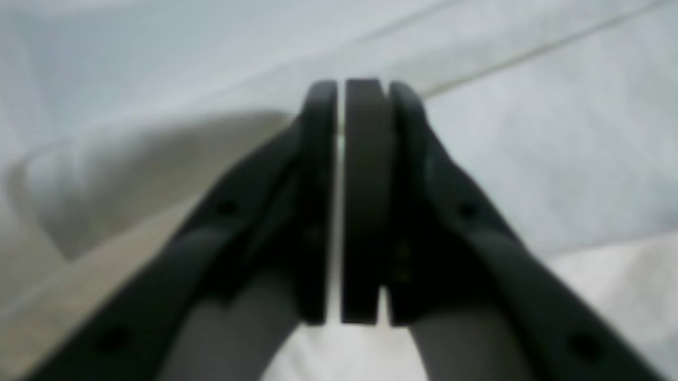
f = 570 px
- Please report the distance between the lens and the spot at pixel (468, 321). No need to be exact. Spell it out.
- seventy-nine millimetres
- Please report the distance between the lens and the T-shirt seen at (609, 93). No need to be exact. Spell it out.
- one hundred fifty millimetres
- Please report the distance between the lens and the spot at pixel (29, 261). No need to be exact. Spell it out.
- one hundred seventy-eight millimetres
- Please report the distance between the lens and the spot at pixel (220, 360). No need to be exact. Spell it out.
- seventy-eight millimetres
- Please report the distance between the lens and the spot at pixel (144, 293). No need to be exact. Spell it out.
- seventy millimetres
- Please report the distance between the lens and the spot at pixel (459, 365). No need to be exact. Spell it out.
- eighty-four millimetres
